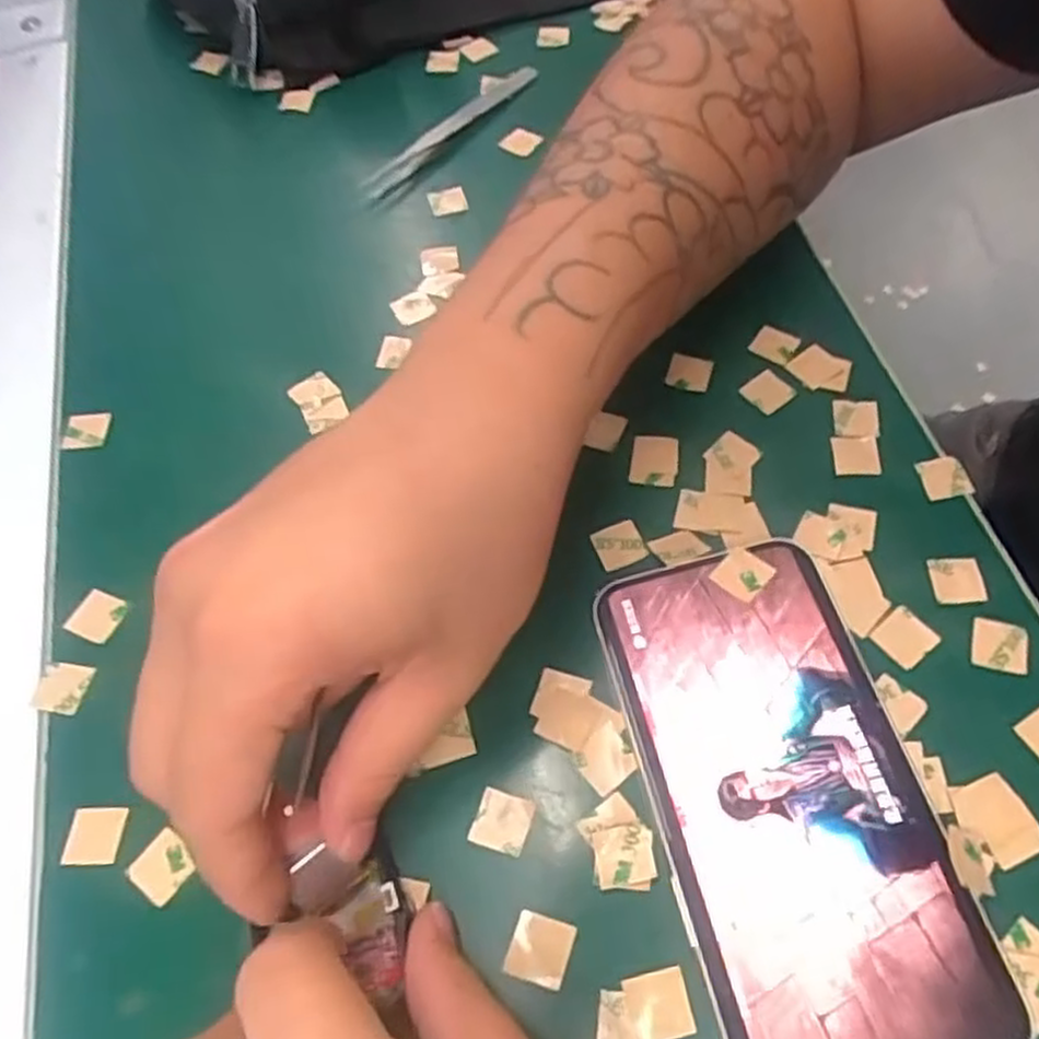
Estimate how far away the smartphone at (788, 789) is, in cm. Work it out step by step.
Edge pixels: (766, 542), (922, 1038)
True size across the view ≈ 14.1 cm
Size in the image = √((922 − 766)² + (1038 − 542)²) = 520 px
Focal length ≈ 840 px
Depth = focal length × true size ÷ size in the image = 840 × 14.1 ÷ 520 = 22.8 cm
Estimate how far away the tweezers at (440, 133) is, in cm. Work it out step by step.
Edge pixels: (366, 197), (529, 67)
True size across the view ≈ 9.6 cm
Size in the image = √((529 − 366)² + (197 − 67)²) = 208 px
Depth = focal length × true size ÷ size in the image = 840 × 9.6 ÷ 208 = 38.8 cm
